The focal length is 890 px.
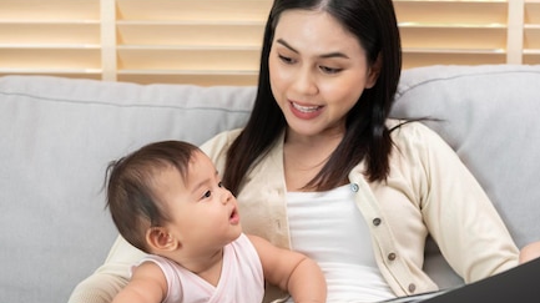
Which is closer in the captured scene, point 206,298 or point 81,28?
point 206,298

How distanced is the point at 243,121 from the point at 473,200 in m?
0.53

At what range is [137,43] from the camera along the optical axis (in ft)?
7.24

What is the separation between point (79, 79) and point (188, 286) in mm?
815

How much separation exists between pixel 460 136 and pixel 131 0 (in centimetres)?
87

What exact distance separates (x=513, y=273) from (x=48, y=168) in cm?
106

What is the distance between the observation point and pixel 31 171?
1.83 meters

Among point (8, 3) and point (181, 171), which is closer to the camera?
point (181, 171)

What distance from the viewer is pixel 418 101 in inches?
74.3

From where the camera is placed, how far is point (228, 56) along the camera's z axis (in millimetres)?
2203

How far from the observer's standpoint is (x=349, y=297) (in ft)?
5.42

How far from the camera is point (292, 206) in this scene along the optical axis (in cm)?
174

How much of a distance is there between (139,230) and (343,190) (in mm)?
436

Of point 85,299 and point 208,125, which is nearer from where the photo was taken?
point 85,299

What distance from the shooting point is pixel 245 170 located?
1.81 meters

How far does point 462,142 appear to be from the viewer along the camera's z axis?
1.84m

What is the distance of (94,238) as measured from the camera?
1.80 meters

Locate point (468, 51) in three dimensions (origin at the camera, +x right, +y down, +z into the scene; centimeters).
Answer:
(49, -24, 217)

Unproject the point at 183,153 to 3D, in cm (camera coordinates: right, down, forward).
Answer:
(-15, 0, 150)

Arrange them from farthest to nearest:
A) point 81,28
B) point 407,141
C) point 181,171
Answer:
point 81,28
point 407,141
point 181,171

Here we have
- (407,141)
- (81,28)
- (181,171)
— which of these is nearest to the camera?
(181,171)

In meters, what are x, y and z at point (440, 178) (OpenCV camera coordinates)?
(0.33, 0.05, 1.72)

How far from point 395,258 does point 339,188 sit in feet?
0.58
